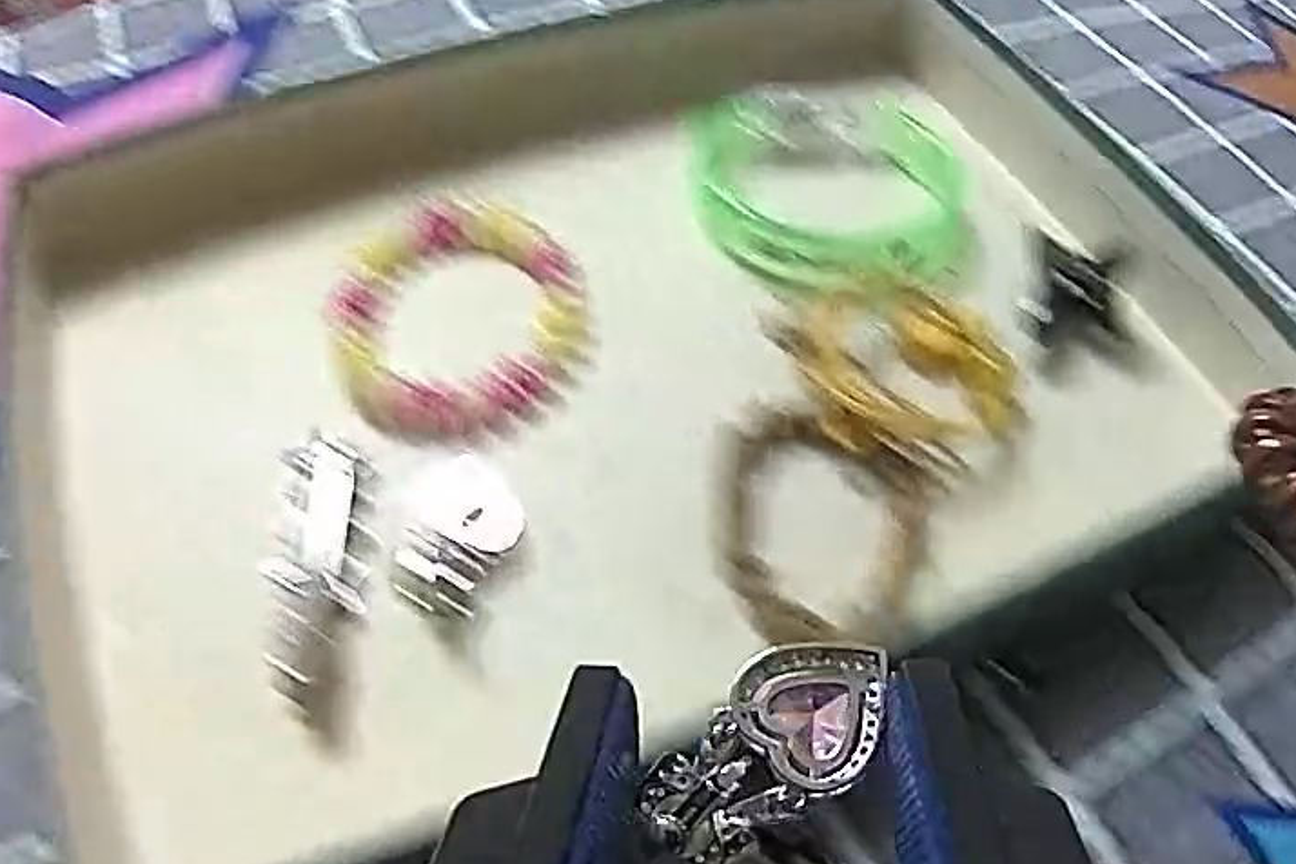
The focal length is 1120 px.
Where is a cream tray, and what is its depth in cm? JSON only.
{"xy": [169, 271], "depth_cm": 27.5}
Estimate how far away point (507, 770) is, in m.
0.20
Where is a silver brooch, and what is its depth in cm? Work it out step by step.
Position in the image: (795, 737)
Edge pixels: (677, 857), (871, 648)
Size in pixels = sqrt((871 - 677)^2 + (857 - 648)^2) = 285 px
Actual size: about 3.3 cm
Distance from the camera = focal length * actual size / size in pixels = 1120 * 3.3 / 285 = 13.0 cm
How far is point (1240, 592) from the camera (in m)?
0.25
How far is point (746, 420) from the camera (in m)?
0.26
